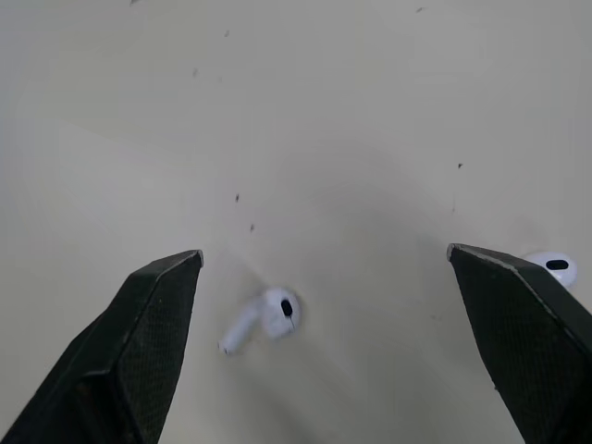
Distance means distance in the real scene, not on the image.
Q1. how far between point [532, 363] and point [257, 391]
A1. 90 millimetres

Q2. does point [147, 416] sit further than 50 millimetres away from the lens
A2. yes

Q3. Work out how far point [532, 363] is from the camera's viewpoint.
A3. 68 millimetres

